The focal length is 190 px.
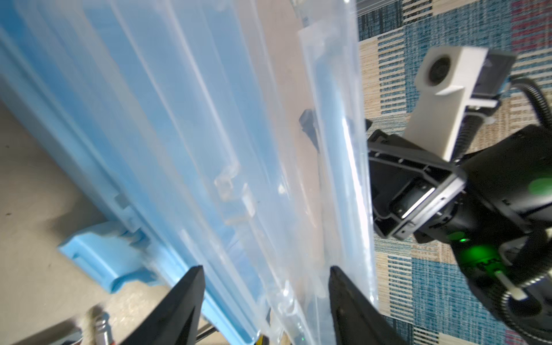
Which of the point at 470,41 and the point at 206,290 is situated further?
the point at 470,41

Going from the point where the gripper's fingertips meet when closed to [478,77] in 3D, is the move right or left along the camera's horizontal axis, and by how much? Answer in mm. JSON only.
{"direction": "right", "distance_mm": 157}

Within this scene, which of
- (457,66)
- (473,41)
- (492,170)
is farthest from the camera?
(473,41)

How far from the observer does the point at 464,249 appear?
0.19 meters

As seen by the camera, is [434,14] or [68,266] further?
[434,14]

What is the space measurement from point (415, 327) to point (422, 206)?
0.73 meters

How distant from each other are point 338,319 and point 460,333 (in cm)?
79.4

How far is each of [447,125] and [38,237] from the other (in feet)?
0.97

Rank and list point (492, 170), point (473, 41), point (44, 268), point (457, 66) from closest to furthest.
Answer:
point (44, 268) → point (457, 66) → point (492, 170) → point (473, 41)

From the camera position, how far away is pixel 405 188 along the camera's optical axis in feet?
0.47

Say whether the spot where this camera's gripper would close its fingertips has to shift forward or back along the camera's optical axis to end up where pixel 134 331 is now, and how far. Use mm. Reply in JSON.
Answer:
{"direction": "back", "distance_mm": 35}

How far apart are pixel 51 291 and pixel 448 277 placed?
0.81 meters

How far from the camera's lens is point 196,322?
0.09m

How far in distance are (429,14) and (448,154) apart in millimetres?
560

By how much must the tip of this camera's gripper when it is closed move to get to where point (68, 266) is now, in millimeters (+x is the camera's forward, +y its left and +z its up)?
(32, 128, -11)

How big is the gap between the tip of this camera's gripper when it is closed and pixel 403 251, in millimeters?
686

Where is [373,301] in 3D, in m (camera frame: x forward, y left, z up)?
(0.200, -0.113, -0.131)

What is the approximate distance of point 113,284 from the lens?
136mm

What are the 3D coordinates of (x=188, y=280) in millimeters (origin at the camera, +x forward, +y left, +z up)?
(81, 32, -45)

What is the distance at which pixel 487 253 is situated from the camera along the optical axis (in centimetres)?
18.0

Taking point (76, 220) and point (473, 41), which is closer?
point (76, 220)

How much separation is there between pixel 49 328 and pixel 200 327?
0.443 feet

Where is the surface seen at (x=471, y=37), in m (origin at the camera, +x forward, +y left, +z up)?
(0.461, -0.496, 0.289)

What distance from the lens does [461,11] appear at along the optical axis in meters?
0.46

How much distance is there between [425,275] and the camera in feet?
1.88

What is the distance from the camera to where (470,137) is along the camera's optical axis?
0.17 metres

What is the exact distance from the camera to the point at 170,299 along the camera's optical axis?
0.07 m
